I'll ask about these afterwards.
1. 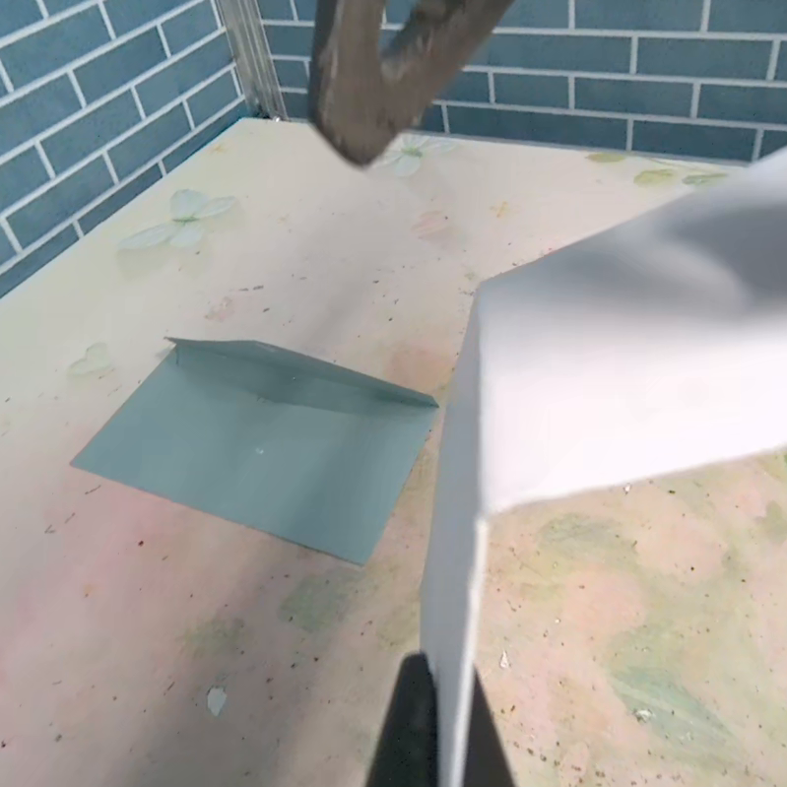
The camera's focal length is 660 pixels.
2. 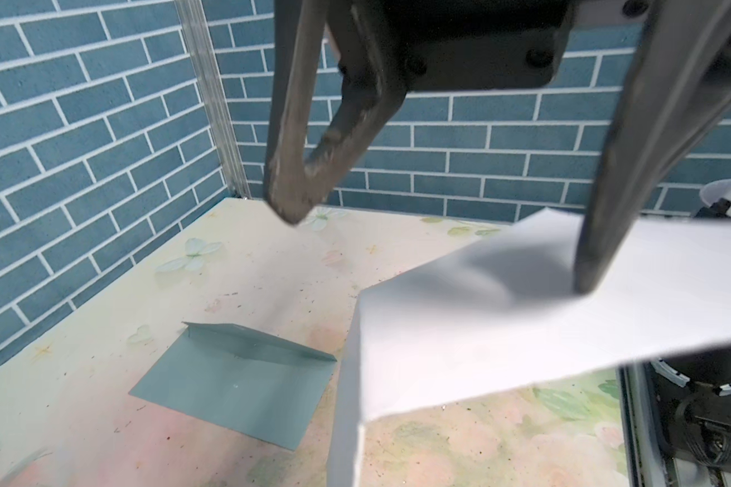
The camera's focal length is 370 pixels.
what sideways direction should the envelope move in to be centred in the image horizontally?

Right.

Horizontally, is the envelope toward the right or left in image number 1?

Left.

